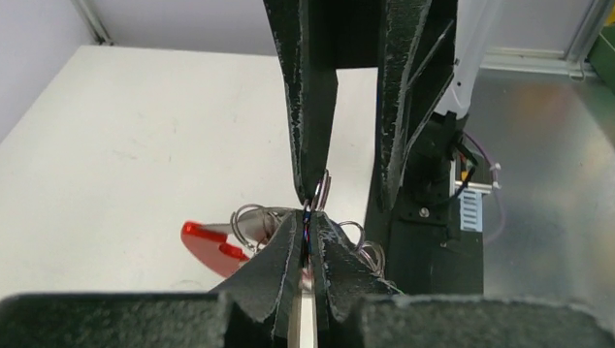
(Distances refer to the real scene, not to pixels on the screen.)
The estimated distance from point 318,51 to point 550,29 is 76 cm.
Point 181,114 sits 79 cm from the camera.
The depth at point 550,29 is 73 cm.
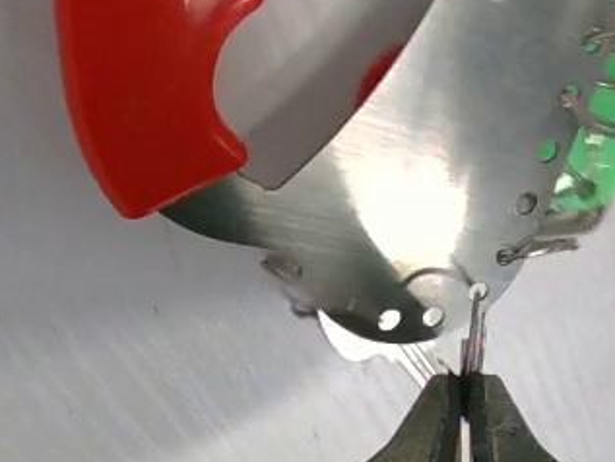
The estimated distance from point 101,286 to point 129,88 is 4 cm.
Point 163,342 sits 16 cm from the camera.
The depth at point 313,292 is 16 cm.
